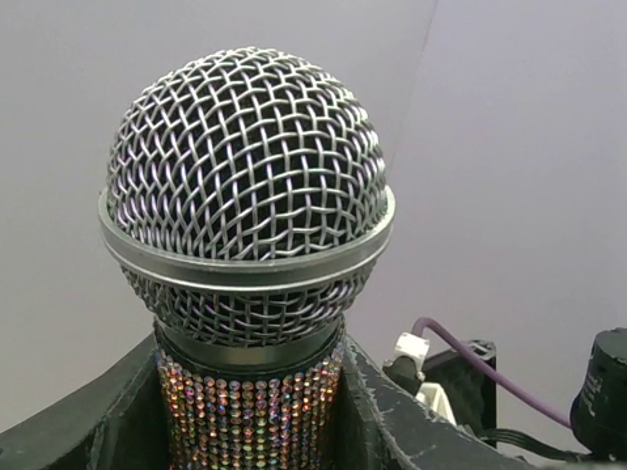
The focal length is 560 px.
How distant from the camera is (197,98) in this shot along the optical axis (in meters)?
0.083

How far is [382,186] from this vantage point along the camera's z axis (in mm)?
94

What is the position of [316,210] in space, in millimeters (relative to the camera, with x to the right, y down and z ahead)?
(0, -4, 82)

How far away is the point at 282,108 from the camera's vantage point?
0.084 m

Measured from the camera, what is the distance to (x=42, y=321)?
47.8 centimetres

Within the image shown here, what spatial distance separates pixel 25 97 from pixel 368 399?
1.307 ft

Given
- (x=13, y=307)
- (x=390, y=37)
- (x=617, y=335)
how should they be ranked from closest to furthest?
1. (x=617, y=335)
2. (x=13, y=307)
3. (x=390, y=37)

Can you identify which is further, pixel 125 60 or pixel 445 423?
pixel 125 60

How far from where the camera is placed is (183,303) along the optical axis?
85 millimetres

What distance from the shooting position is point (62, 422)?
84 mm

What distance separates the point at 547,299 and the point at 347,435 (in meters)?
0.679

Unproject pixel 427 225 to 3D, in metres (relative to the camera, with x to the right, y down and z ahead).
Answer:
(0.161, -0.012, 0.814)

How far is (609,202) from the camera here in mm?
667

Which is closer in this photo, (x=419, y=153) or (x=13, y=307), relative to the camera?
(x=13, y=307)

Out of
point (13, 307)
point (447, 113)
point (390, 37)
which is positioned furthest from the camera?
point (447, 113)

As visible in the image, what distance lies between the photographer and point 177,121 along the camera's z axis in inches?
3.22

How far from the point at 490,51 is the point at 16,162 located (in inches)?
22.55

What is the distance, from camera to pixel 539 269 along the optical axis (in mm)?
724

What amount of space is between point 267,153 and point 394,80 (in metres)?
0.723

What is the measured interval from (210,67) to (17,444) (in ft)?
0.206

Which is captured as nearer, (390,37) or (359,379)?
(359,379)

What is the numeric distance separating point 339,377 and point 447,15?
0.735 metres

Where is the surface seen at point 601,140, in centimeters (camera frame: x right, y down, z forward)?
(32.9, -10.8, 66.4)
